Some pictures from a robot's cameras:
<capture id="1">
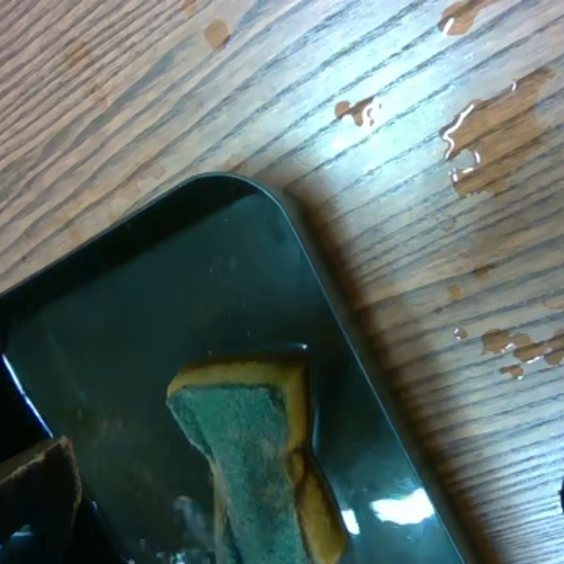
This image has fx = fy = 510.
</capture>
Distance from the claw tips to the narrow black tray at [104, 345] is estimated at 16.8 centimeters.
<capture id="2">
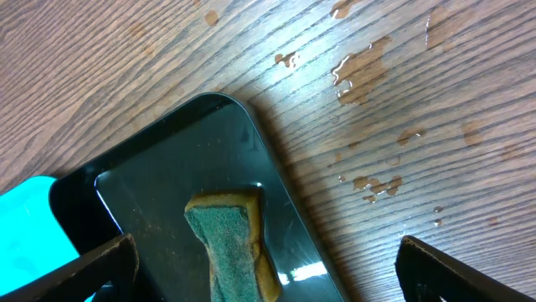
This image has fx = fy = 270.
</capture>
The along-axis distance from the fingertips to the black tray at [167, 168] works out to 12.4 centimeters.
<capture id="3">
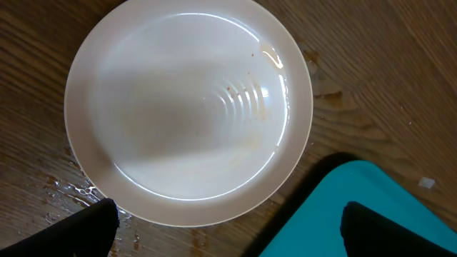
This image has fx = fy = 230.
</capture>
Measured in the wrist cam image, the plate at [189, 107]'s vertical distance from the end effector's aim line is 0.3 centimeters up.
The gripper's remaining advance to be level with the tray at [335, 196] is 13.4 centimeters.
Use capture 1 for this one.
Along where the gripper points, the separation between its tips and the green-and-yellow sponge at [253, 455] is 7.7 centimeters.
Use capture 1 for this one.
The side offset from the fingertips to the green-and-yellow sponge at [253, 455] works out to 2.5 centimeters to the left.
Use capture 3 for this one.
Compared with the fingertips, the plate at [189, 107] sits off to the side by 3.3 centimeters to the left.
